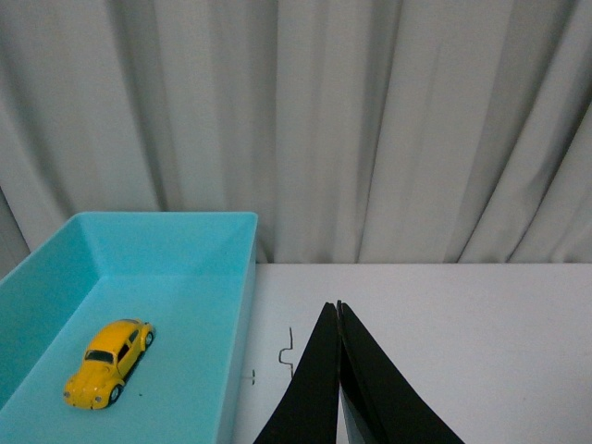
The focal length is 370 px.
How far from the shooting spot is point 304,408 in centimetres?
6.4

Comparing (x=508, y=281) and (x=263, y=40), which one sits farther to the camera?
(x=508, y=281)

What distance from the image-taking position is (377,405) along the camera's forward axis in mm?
65

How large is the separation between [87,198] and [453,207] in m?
0.492

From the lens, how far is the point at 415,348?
1.404ft

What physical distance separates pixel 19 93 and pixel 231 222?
0.921 ft

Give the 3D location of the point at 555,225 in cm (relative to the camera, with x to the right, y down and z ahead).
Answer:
(36.7, -0.3, 51.7)

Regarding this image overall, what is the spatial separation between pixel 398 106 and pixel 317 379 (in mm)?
395

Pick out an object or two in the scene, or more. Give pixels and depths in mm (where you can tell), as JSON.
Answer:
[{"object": "turquoise bin", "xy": [236, 315]}, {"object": "yellow beetle toy", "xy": [107, 363], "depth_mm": 349}]

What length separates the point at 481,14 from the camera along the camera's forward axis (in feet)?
1.185

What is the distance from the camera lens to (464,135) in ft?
1.421

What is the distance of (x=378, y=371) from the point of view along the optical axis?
0.072 meters

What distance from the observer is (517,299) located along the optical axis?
0.500 metres

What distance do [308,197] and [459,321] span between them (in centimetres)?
24.8

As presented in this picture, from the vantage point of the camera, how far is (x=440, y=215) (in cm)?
50.4

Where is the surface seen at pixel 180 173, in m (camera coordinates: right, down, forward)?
(-0.146, -0.068, 0.468)

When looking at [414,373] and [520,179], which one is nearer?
[414,373]

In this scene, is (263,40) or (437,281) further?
(437,281)
